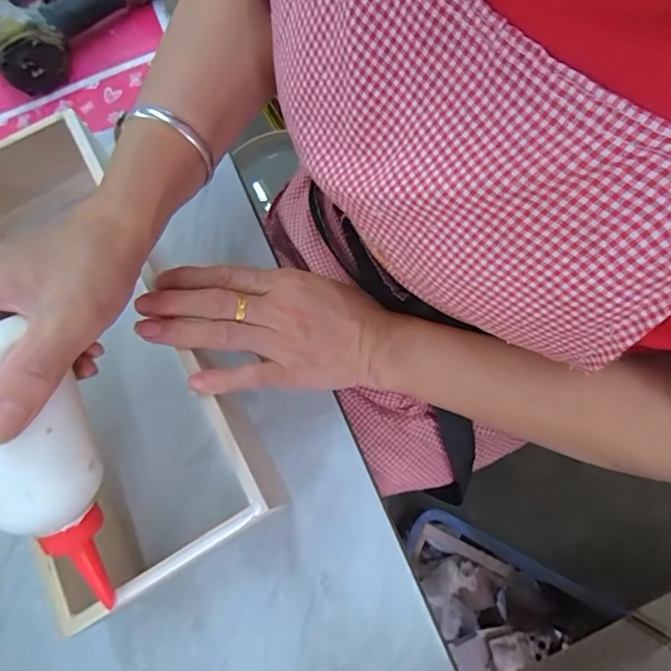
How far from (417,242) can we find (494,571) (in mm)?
913

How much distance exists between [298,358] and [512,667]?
0.877 metres

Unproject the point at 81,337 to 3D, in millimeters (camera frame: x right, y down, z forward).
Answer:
(-117, -1, 229)

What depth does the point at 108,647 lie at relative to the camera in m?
0.359

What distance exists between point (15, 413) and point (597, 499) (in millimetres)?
1088

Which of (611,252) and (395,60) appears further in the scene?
(395,60)

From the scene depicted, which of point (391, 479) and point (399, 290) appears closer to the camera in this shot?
point (399, 290)

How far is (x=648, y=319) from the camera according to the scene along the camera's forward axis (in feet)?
0.591

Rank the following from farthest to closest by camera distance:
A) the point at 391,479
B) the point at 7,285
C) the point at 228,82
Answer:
1. the point at 391,479
2. the point at 228,82
3. the point at 7,285

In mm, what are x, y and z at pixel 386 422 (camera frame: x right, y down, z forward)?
(45, 72, 431)

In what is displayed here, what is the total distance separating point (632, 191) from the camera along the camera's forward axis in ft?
0.494

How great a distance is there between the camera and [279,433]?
1.251ft

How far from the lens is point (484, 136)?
0.590 ft

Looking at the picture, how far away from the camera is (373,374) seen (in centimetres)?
34.7

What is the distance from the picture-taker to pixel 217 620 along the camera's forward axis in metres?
0.355

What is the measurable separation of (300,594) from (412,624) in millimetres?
77

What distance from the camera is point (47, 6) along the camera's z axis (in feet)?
1.615

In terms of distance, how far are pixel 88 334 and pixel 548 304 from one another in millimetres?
206

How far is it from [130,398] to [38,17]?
417 millimetres

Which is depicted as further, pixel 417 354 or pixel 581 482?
pixel 581 482

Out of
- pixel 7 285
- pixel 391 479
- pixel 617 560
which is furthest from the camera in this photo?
pixel 617 560

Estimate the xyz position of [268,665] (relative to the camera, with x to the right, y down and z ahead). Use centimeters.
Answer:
(-4.3, 21.4, 34.6)

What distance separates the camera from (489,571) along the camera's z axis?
95.5cm
